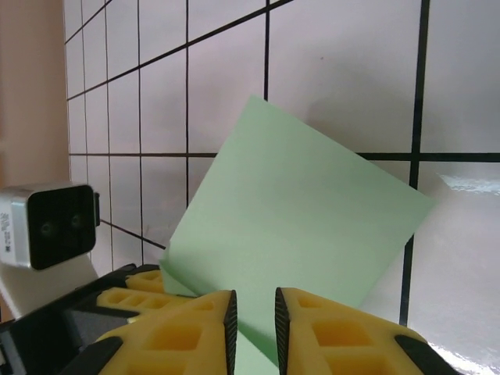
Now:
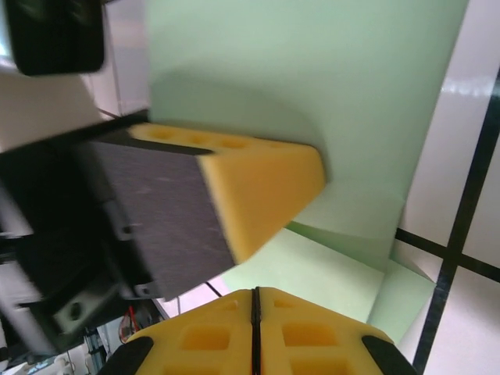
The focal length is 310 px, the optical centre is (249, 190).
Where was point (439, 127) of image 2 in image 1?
[383, 279]
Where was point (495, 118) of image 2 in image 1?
[406, 278]
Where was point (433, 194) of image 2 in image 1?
[385, 314]
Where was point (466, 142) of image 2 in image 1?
[396, 288]
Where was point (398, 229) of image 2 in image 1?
hidden
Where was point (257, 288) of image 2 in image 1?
on the gripper
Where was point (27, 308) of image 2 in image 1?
out of view
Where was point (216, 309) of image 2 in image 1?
on the gripper
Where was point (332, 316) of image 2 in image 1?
on the gripper
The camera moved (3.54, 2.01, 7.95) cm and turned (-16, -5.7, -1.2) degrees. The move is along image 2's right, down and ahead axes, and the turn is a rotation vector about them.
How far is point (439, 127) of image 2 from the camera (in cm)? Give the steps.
Match in image 1: (383, 279)
Lens distortion: small
Corrected for the turn = (383, 279) rotated by (16, 5.7, 1.2) degrees = (414, 195)
Shift in y = 195 - 127 = 68 px
Pixels from centre = 195 - 190 = 5 px
Depth = (focal length * move down - pixels from centre * move ahead) / shift = (310 * 2.01 - 5 * 7.95) / 68 = (623.1 - 39.75) / 68 = 583.35 / 68 = 8.6 cm
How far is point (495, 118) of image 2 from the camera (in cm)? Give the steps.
Match in image 1: (406, 278)
Lens distortion: small
Corrected for the turn = (406, 278) rotated by (16, 5.7, 1.2) degrees = (438, 195)
Shift in y = 195 - 118 = 77 px
Pixels from centre = 195 - 190 = 5 px
Depth = (focal length * move down - pixels from centre * move ahead) / shift = (310 * 2.01 - 5 * 7.95) / 77 = (623.1 - 39.75) / 77 = 583.35 / 77 = 7.6 cm
